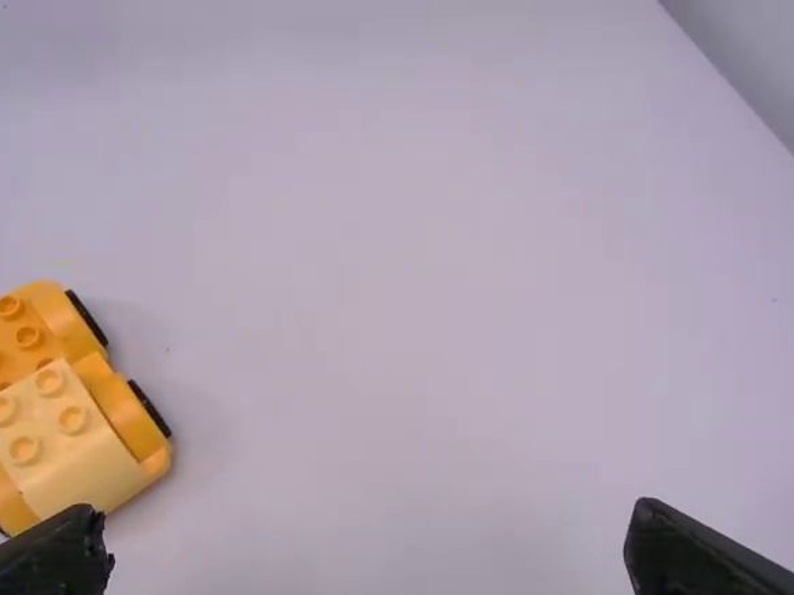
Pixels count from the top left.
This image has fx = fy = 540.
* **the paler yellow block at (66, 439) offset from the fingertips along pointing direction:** 7.0cm.
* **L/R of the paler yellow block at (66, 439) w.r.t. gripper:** Left.
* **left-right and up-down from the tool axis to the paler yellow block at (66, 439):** Left 9.6cm / down 3.2cm.
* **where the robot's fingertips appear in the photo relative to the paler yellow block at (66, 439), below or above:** Below.
